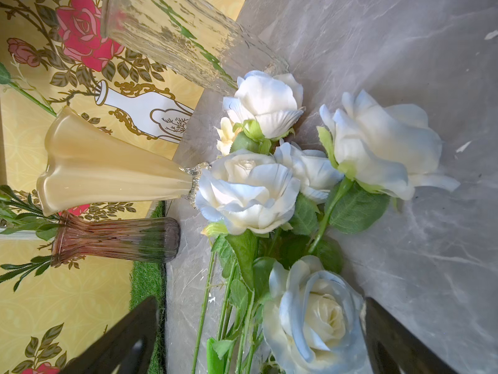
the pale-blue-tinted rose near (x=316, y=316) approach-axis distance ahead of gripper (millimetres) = 26
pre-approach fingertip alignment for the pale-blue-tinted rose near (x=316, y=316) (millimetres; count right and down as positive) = 39, 45
